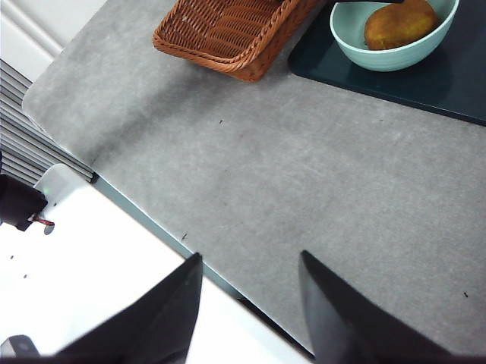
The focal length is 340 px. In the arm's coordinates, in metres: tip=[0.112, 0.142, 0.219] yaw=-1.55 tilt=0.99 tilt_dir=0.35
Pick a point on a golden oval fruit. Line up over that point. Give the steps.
Golden oval fruit: at (400, 23)
Spot straight below the gripper: (357, 333)
Gap right in the image ≈ 0.094 m
Gap up in the image ≈ 0.274 m
Image right, in the arm's axes = (cos(yaw), sin(yaw)) = (cos(-1.55), sin(-1.55)) = (0.021, -1.000)
Image up, in the arm's axes = (-sin(yaw), cos(yaw)) = (1.000, 0.021)
Move = gap right × image right + gap up × image up = 0.094 × (0.021, -1.000) + 0.274 × (1.000, 0.021) = (0.276, -0.088) m
Target = tip + move = (0.112, 0.142) + (0.276, -0.088) = (0.388, 0.054) m
Distance to move = √(0.276² + (-0.088)²) = 0.290 m
Already lined up (within 0.02 m)? 0.290 ≥ 0.02, so no
